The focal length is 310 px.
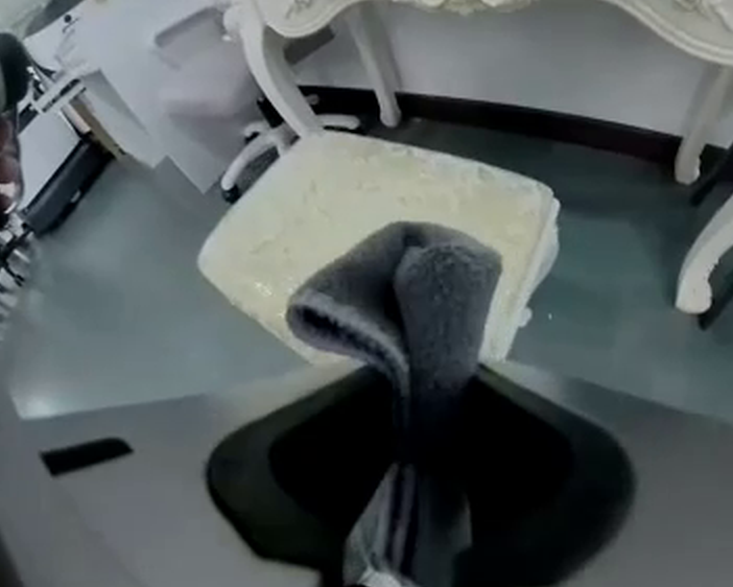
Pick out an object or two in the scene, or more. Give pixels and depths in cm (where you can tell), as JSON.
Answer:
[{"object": "seat", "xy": [316, 203], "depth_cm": 33.0}, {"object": "cloth", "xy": [402, 295]}]

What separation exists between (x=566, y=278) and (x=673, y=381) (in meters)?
0.317

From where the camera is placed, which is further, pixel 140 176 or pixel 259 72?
pixel 140 176

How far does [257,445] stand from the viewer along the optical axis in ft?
0.223

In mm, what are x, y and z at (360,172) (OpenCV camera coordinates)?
(-10, -132, 331)

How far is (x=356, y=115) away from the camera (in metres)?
1.100

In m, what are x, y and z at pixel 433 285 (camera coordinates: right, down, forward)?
(0.020, -0.002, 0.092)

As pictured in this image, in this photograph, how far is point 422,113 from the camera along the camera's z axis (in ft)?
3.109

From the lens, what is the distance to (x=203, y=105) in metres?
0.662

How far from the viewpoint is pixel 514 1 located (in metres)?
0.220

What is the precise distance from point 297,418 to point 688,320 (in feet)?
2.614

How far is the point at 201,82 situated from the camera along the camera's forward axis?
0.686 metres

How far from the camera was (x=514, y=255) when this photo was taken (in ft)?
0.823

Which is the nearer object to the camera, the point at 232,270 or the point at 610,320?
the point at 232,270

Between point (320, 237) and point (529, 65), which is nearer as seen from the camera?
point (320, 237)

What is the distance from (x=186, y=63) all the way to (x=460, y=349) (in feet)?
4.044

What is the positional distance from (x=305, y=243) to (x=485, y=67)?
773mm

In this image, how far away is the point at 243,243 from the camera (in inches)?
13.55
